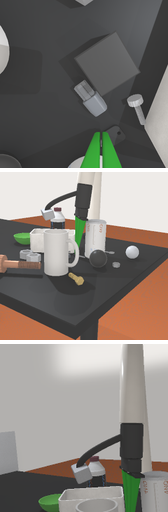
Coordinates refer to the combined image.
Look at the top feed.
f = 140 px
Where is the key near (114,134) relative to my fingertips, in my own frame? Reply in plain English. Measured from the fingertips in the gripper frame, the key near (114,134) lies 0.014 m right, 0.007 m down and 0.007 m forward.
